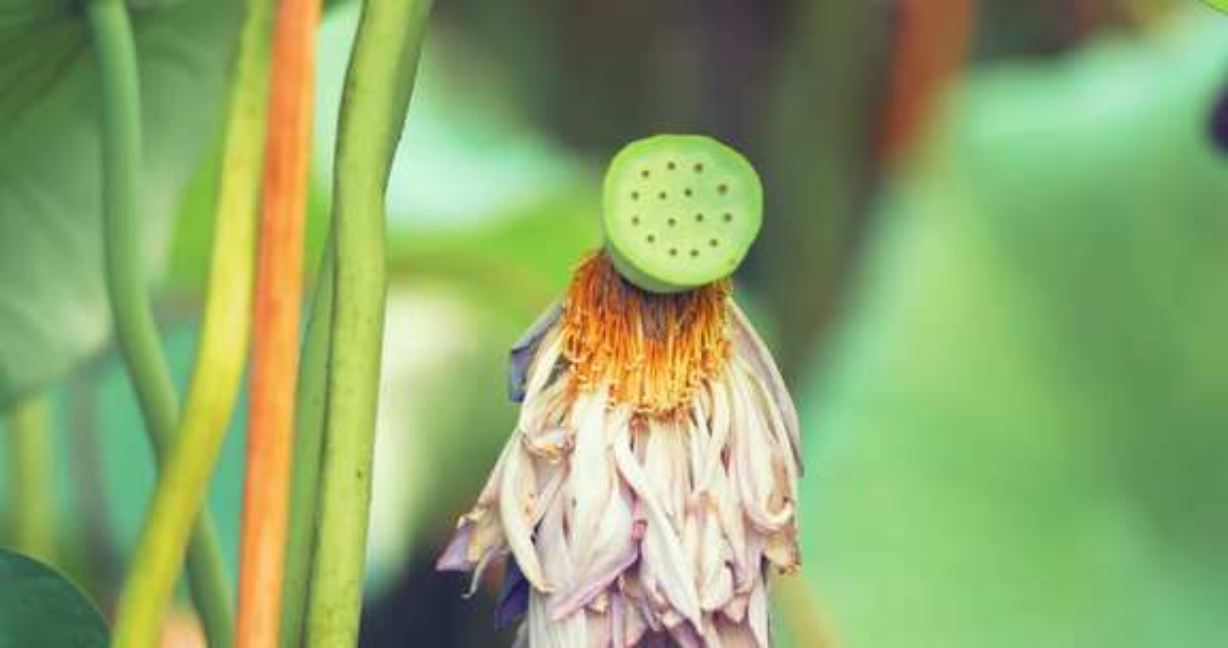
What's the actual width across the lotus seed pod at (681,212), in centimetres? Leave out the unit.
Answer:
3.9
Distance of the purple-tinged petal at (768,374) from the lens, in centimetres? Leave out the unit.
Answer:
78.7
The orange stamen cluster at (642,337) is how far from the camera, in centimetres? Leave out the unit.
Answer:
78.2
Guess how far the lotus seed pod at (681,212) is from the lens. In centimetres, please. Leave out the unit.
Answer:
76.3
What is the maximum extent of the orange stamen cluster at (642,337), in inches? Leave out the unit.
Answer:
1.6
